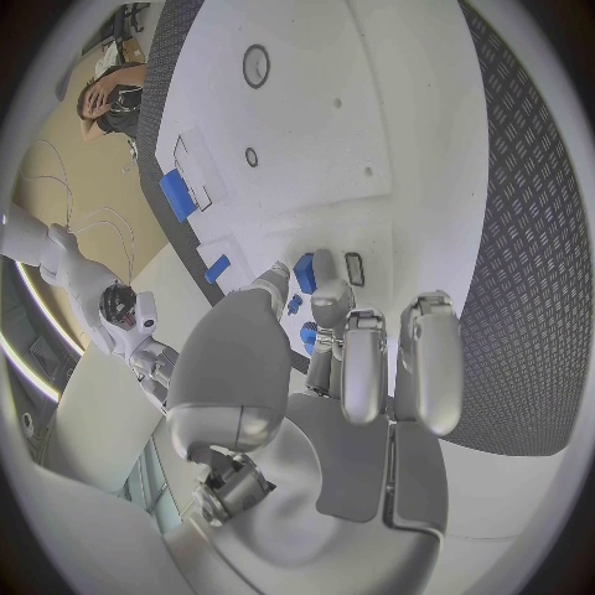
**Question:** Please tell me the depth of point x=247, y=272 as seen from the camera. Use millimeters.
**Answer:** 223

**Question:** Please tell me the depth of point x=251, y=160 as seen from the camera. Use millimeters.
**Answer:** 107

**Question:** Please tell me the depth of point x=170, y=284 as seen from the camera. Use millimeters.
**Answer:** 1198

**Question:** Please tell me the depth of point x=159, y=298 as seen from the camera. Use millimeters.
**Answer:** 1125

**Question:** Please tell me the depth of point x=308, y=153 as seen from the camera. Use millimeters.
**Answer:** 81

**Question:** Please tell me the depth of point x=179, y=236 as seen from the camera. Use millimeters.
**Answer:** 377

**Question:** Point x=247, y=272 from point x=179, y=236, distance? Use millimeters.
**Answer:** 319

